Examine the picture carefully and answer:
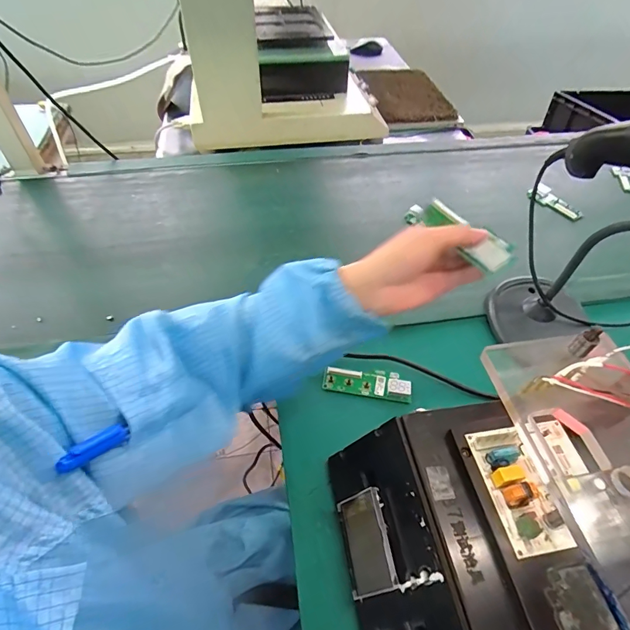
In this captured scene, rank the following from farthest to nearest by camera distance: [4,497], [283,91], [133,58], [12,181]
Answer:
1. [133,58]
2. [283,91]
3. [12,181]
4. [4,497]

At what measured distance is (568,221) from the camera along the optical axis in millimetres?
703

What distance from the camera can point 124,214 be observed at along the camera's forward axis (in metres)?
0.674

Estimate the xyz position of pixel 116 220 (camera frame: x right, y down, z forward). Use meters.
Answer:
(-0.337, -0.160, 0.670)

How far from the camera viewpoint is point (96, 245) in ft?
2.019

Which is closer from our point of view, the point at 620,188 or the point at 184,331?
the point at 184,331

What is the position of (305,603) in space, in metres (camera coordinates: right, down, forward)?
(-0.007, 0.235, 0.323)

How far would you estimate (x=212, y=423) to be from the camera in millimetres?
352

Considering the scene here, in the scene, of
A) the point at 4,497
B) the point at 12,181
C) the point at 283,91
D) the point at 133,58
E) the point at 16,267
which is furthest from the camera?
the point at 133,58

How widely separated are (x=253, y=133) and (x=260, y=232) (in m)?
0.363

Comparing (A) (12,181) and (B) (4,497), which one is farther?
(A) (12,181)

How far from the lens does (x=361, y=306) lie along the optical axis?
33.3cm

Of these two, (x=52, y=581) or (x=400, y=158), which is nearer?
(x=52, y=581)

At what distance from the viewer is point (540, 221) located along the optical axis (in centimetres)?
68.9

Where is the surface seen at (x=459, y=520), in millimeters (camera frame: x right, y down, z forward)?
(106, 151, 291)

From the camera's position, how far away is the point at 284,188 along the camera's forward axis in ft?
2.288

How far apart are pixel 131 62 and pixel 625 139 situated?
47.96 inches

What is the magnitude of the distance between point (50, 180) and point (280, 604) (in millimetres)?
799

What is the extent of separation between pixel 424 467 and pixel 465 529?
5.0 cm

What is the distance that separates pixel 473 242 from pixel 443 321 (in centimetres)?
19.5

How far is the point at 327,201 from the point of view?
0.696 m

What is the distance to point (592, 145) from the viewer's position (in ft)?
1.239

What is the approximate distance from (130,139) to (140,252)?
1889mm
